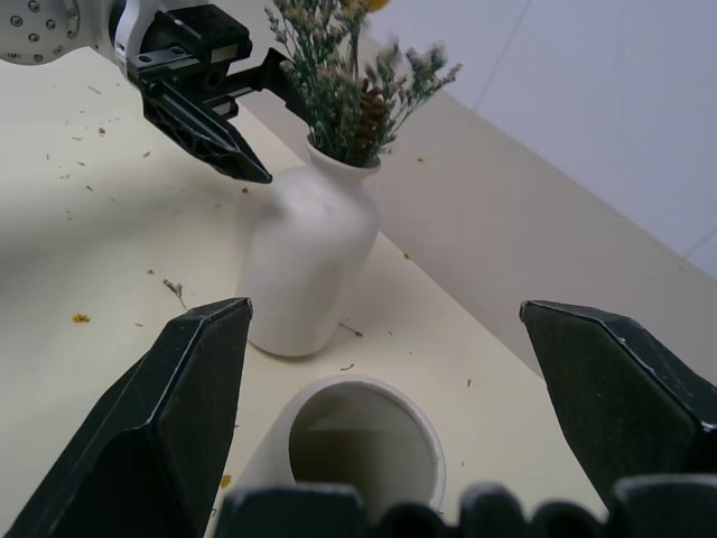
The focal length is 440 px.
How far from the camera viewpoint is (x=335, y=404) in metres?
0.162

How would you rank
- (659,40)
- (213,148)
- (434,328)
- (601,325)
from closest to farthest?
(601,325)
(213,148)
(434,328)
(659,40)

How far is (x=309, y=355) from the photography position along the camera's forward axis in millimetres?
322

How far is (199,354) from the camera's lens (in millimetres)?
71

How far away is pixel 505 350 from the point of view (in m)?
0.396

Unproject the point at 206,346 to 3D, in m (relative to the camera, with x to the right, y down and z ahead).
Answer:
(-0.025, 0.014, 0.074)

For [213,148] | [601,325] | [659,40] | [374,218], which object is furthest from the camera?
[659,40]

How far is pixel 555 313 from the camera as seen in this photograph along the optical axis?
89 mm

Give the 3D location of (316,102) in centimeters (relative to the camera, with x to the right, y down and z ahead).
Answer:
(-1.9, -8.2, 22.2)

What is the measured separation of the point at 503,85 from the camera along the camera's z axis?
26.72 inches

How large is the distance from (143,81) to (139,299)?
0.155m

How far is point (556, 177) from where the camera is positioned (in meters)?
0.679

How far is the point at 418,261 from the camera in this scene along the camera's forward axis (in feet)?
1.458

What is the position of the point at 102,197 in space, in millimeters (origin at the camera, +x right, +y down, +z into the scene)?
(-208, -56, 361)

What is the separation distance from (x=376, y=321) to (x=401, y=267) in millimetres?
79

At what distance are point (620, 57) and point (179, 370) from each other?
676mm

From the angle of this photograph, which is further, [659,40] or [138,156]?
[659,40]

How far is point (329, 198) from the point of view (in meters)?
0.238

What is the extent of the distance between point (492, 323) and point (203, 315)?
37.3cm

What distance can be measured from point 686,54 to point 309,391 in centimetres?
61.5

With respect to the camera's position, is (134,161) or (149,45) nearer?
(149,45)

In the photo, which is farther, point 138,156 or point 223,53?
point 138,156

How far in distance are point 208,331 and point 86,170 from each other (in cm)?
37.5
